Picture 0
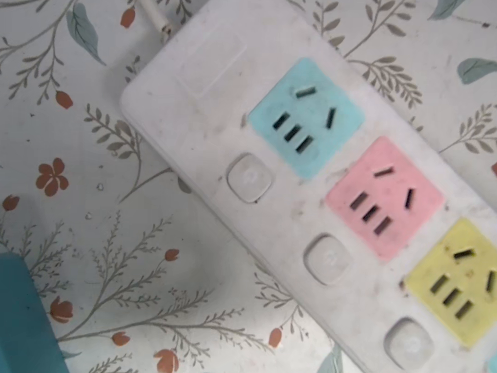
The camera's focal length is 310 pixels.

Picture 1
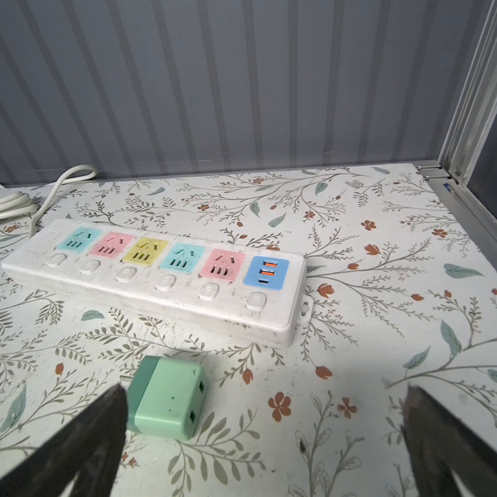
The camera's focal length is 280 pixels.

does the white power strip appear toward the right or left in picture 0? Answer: Right.
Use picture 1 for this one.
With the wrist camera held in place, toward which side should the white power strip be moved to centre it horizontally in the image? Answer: Right.
